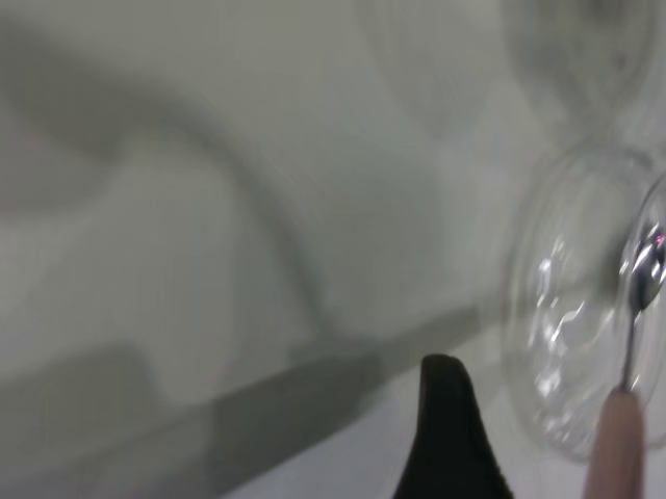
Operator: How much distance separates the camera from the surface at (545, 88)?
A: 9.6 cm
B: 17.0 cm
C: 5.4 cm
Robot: B
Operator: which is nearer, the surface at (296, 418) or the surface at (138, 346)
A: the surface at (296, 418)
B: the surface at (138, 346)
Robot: B
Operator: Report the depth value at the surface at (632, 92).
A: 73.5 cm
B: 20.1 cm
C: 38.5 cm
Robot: B
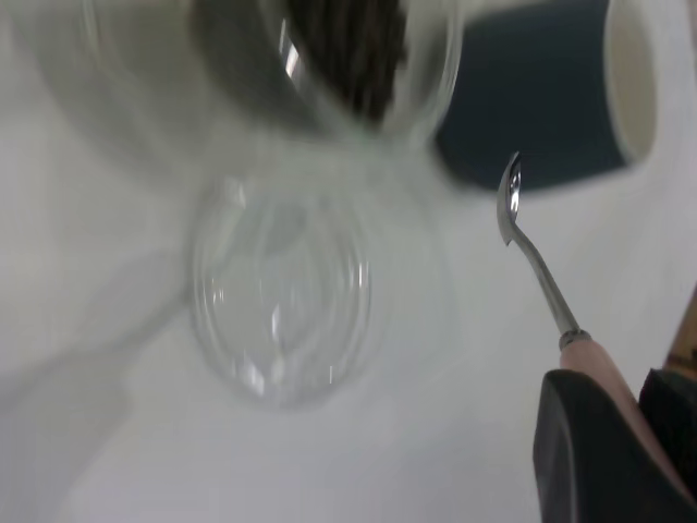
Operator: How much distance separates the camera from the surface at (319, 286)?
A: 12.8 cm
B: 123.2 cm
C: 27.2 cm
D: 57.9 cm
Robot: C
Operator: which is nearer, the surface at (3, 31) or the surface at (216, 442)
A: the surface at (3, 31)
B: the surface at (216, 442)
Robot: A
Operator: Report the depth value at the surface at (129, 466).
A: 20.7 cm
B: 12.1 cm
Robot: A
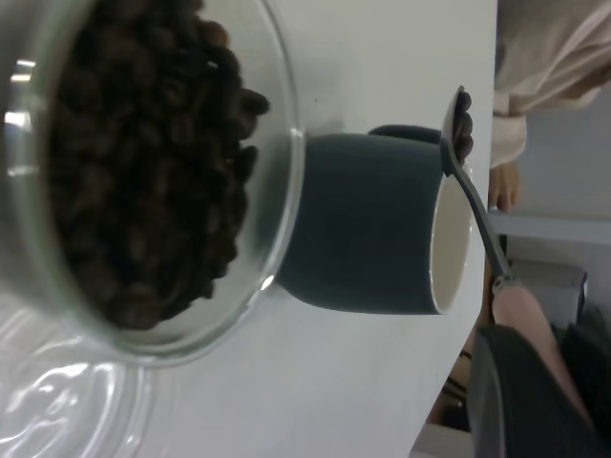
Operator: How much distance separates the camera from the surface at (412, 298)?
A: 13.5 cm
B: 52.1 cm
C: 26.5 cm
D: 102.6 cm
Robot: C
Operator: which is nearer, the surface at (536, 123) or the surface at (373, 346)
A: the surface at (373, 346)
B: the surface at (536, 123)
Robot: A
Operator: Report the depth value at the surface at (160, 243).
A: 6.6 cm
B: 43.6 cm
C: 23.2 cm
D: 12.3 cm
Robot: D
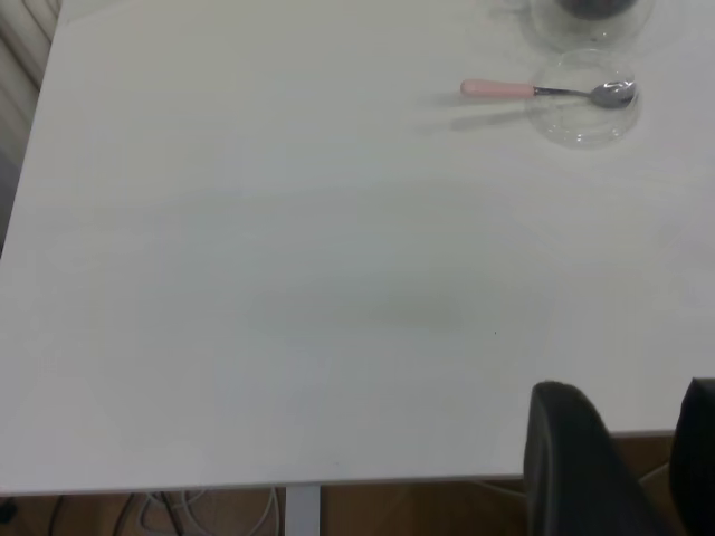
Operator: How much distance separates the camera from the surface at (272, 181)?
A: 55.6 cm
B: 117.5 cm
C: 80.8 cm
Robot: A
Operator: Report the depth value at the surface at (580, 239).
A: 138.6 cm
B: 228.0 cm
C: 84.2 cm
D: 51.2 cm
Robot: D
